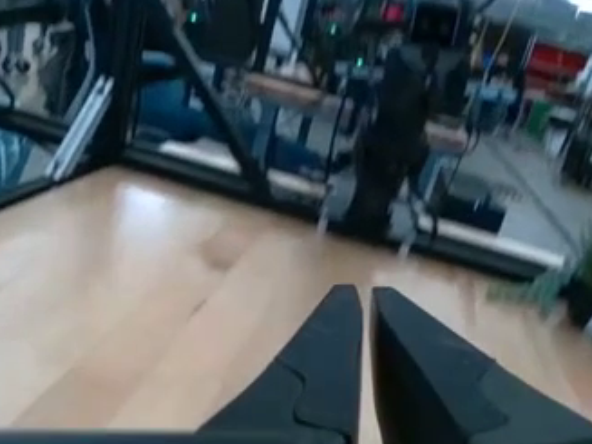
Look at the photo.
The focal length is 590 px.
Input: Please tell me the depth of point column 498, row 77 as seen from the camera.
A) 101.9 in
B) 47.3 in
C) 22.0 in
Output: C)
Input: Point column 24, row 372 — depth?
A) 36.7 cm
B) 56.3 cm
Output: A)
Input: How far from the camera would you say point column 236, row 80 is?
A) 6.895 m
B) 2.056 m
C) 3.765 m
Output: B)
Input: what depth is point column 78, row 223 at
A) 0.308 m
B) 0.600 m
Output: B)
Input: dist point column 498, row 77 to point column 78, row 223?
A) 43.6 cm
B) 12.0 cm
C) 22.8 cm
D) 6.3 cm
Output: A)
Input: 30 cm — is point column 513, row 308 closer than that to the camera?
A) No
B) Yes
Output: A)
